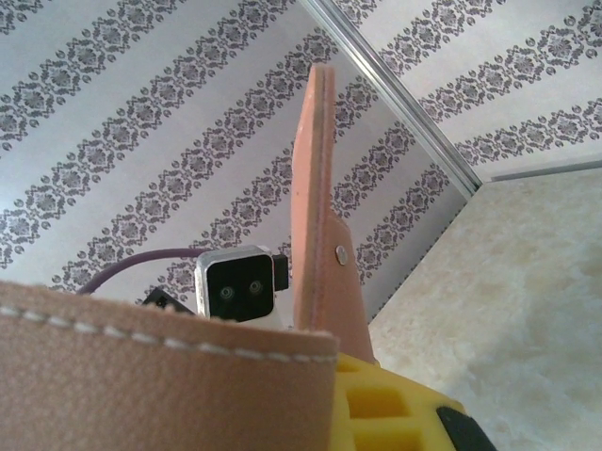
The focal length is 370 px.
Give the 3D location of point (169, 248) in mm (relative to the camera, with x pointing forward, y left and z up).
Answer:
(718, 256, -44)

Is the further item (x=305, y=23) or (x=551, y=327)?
(x=305, y=23)

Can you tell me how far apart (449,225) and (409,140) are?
0.715 feet

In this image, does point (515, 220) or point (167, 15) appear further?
point (167, 15)

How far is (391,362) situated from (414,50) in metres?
0.594

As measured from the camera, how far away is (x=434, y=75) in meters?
0.743

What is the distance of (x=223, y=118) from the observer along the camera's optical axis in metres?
0.748

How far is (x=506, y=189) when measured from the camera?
2.477 ft

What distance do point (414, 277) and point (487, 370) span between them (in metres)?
0.303

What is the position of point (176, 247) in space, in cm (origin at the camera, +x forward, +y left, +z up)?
(72.2, 24.3, -4.2)

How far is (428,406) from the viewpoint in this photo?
0.208 feet

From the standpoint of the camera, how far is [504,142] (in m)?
0.741

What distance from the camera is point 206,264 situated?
8.27 inches

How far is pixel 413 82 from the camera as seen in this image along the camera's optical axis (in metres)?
0.801

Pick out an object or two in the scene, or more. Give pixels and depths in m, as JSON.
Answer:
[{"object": "leather", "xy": [160, 376], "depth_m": 0.045}]

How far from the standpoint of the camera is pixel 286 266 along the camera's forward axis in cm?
23.6

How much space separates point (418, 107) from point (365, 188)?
0.728 feet

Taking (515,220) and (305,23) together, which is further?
(305,23)
